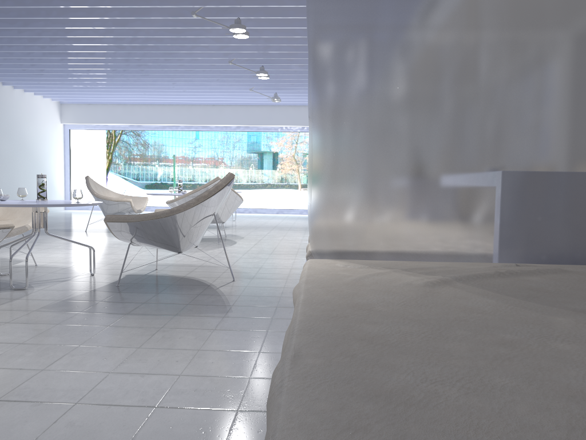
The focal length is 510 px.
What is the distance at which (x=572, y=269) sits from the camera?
1.71 m

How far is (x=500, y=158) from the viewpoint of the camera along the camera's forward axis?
6.65 feet

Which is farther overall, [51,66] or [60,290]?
[51,66]

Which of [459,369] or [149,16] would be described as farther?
[149,16]

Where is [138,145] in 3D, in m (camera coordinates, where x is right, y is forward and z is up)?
(-4.10, 13.44, 1.96)

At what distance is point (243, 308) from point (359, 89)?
1362mm

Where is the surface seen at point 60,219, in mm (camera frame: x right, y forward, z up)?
(-4149, 9073, 15)

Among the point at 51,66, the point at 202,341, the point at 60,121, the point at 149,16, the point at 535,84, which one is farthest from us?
the point at 60,121

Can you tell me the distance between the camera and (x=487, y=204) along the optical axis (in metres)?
2.04

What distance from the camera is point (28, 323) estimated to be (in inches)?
95.1

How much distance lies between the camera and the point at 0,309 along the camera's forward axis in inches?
105

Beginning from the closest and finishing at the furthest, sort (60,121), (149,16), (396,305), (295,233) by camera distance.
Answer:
(396,305) → (149,16) → (295,233) → (60,121)

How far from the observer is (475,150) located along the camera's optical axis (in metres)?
2.04

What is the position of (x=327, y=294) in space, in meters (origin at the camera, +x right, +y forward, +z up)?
(0.09, 1.29, -0.19)

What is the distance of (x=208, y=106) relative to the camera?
11.5 meters

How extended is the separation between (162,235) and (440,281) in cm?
223

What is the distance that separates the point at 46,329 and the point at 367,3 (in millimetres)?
1989

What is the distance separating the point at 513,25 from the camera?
1956 mm

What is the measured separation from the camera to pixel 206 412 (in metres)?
1.51

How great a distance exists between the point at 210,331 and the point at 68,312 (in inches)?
33.0

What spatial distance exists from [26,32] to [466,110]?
6125 millimetres

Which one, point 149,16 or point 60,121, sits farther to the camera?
point 60,121

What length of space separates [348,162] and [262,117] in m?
9.63
